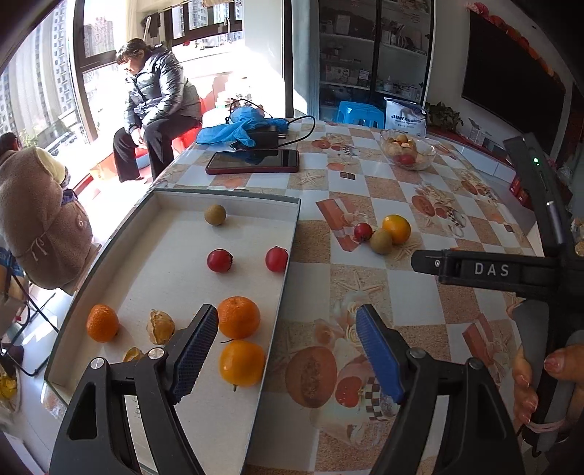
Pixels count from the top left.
Question: The surface at 399,120 is how far from the surface at 304,93? (in centimeters) Use a full sentence.
Answer: The surface at 304,93 and the surface at 399,120 sit about 72.8 centimeters from each other.

Question: In this picture, how far from the camera is the surface at 356,160? (in centimeters) Use a full sentence.
Answer: The surface at 356,160 is at a depth of 38.8 centimeters.

Question: I want to know how far the surface at 201,147 is from the surface at 273,90. (in centimeters) Reply in plain English.
Answer: Straight-line distance, the surface at 201,147 to the surface at 273,90: 115.6 centimeters.

Question: Checking: how far is the surface at 234,274 from the surface at 356,160? (in centimeters) Reply in plain English.
Answer: Straight-line distance, the surface at 234,274 to the surface at 356,160: 31.5 centimeters.

Question: what is distance of the surface at 304,93 to the camera
(in centimeters) Use a full sentence.
Answer: The camera's distance to the surface at 304,93 comes out to 123.6 centimeters.

